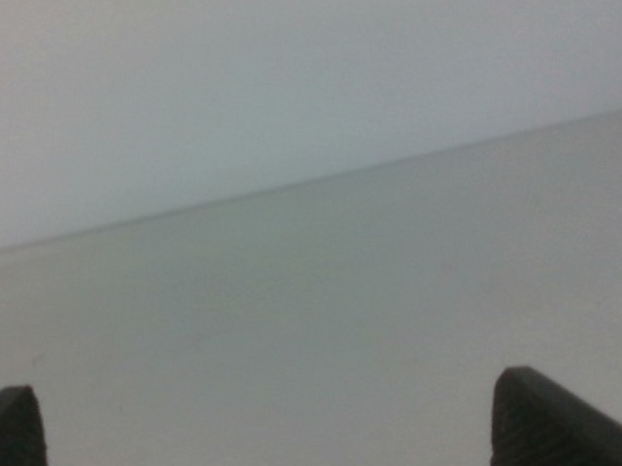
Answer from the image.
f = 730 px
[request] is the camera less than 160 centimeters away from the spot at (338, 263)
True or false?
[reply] True.
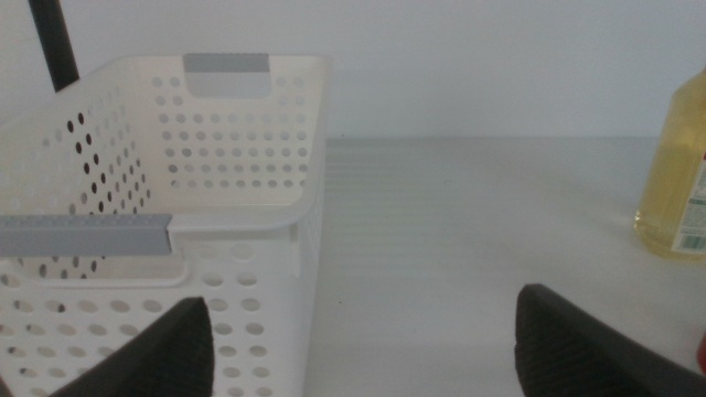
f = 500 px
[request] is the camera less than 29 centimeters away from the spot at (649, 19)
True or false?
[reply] False.
